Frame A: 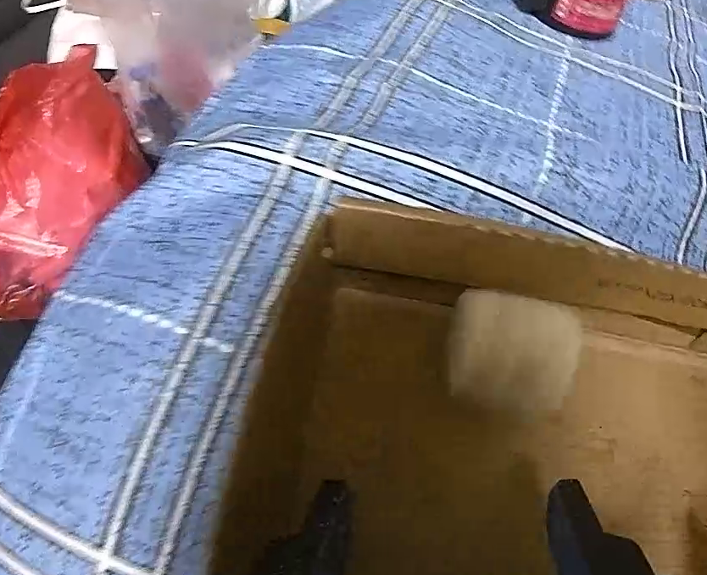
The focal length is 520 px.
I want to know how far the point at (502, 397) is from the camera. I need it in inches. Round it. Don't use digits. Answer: Six inches
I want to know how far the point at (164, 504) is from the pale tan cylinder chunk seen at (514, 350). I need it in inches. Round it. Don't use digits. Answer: Four inches
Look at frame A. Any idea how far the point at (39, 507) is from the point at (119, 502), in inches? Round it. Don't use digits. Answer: One inch
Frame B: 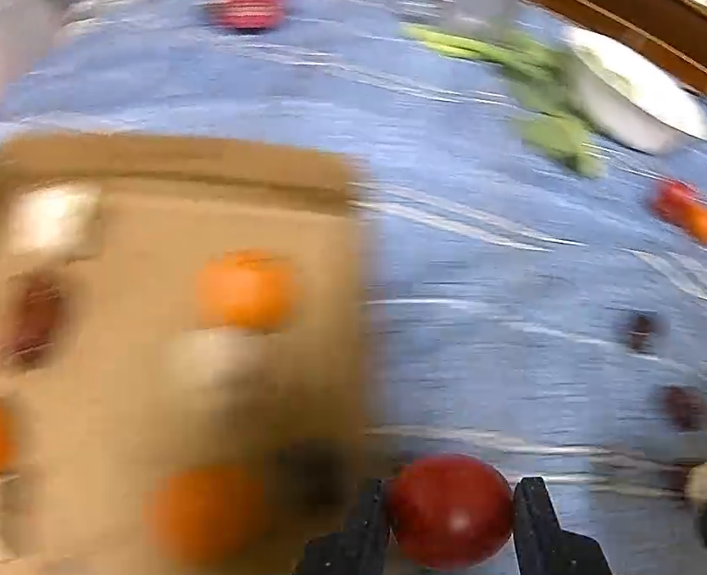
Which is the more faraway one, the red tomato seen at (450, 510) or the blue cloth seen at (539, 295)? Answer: The blue cloth
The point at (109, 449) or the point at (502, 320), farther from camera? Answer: The point at (502, 320)
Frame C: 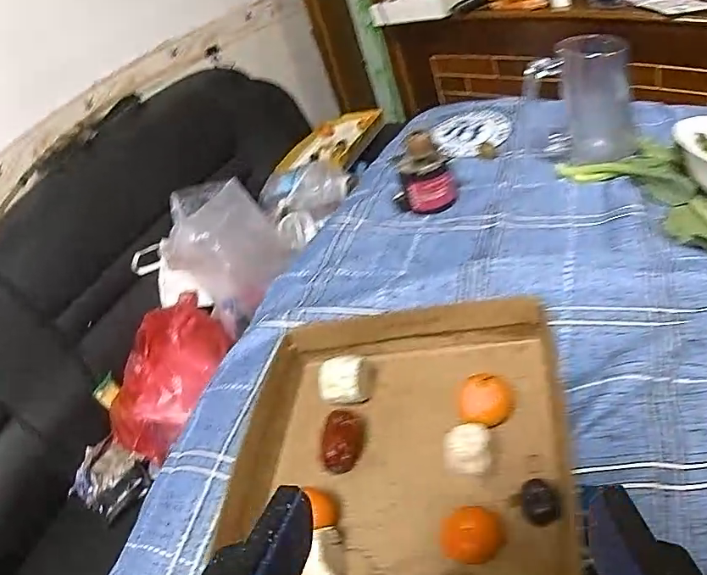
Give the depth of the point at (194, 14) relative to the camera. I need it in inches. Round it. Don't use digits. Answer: Fifty-four inches
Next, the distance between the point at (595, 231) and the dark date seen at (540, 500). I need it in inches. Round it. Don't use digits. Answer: Twelve inches
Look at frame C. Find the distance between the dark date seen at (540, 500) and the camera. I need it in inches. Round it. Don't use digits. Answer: Ten inches
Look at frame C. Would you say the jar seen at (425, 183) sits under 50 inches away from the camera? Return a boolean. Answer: True
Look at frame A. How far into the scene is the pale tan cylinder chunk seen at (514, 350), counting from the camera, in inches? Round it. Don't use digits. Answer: Six inches
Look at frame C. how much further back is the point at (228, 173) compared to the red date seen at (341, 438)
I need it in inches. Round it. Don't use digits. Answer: Thirty-seven inches
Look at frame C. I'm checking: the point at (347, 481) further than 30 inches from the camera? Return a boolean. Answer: False
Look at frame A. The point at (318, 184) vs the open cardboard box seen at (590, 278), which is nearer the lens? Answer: The open cardboard box seen at (590, 278)
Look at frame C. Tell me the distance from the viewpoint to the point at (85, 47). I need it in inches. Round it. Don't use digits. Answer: Forty-six inches
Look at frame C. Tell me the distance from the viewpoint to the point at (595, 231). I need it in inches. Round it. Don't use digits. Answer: Eighteen inches
